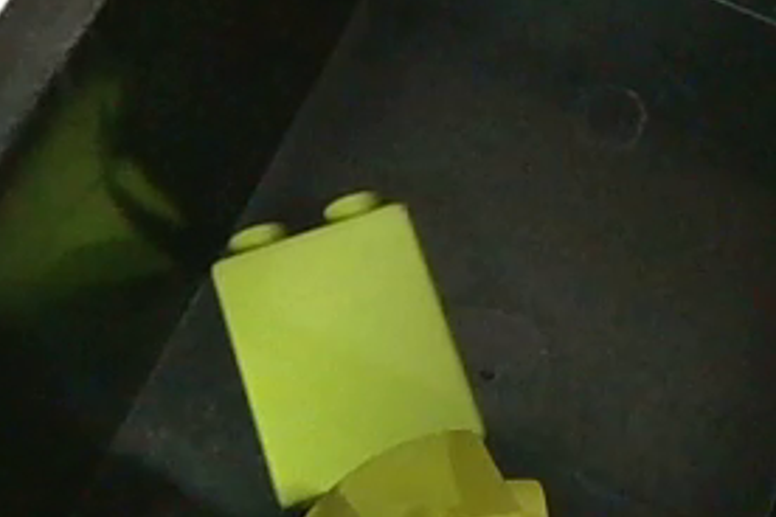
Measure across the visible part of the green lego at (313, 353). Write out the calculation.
Actual span ≈ 3.1 cm
Edges: (242, 378), (441, 309)
Apparent span = √((441 − 242)² + (378 − 309)²) = 211 px
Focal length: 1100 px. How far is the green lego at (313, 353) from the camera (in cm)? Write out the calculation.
Distance from the camera = focal length × actual span ÷ apparent span = 1100 × 3.1 ÷ 211 = 16.2 cm
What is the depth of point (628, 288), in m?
0.180
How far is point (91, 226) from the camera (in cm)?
13.5
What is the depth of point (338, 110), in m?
0.191
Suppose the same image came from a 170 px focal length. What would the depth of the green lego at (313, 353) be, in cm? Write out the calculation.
Distance from the camera = focal length × actual span ÷ apparent span = 170 × 3.1 ÷ 211 = 2.5 cm
